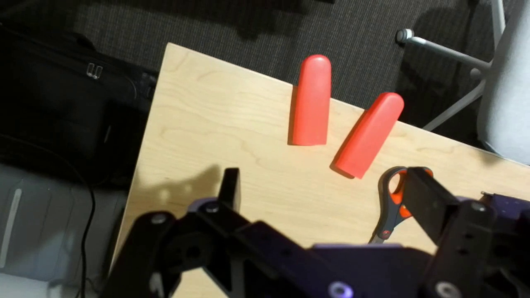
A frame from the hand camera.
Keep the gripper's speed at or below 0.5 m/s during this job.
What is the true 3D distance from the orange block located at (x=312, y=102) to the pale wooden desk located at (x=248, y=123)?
Approximately 0.081 m.
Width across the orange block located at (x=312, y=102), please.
Approximately 0.045 m.
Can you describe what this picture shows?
A black gripper is over a pale wooden table with two red-orange tapered objects and a pair of scissors on it, with a dark carpet and part of a chair beyond.
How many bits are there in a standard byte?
Eight bits
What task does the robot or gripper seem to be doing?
Unclear, perhaps handling tabletop objects
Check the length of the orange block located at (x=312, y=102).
Approximately 0.108 m.
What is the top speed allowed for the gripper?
The gripper's top allowed speed is 0.5 m/s.
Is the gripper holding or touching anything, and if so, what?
Nothing that can be seen
